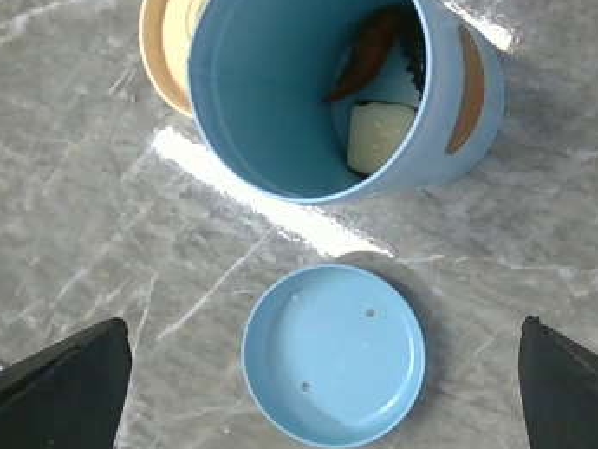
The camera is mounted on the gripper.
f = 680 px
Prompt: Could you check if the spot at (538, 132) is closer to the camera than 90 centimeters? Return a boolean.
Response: True

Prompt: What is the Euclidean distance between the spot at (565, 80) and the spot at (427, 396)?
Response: I get 205 millimeters.

